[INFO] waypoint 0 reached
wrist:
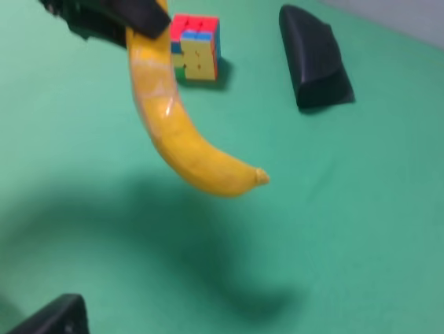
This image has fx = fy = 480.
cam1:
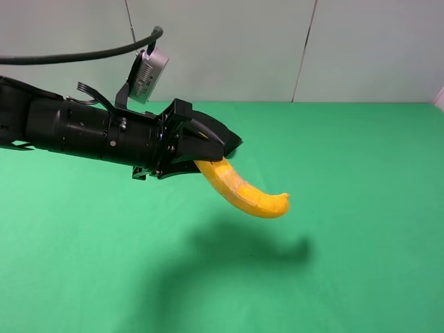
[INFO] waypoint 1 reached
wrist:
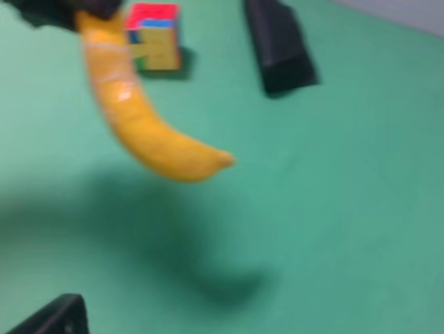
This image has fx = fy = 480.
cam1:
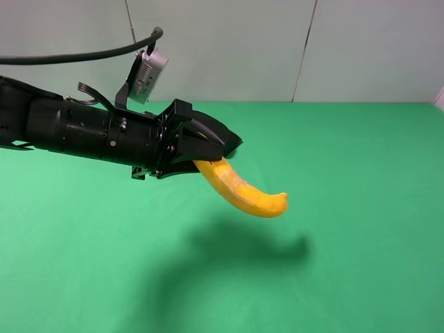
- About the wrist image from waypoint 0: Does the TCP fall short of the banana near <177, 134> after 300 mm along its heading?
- no
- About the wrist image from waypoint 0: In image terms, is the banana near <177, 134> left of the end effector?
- yes
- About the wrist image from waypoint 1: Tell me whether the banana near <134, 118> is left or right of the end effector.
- I'd say left.
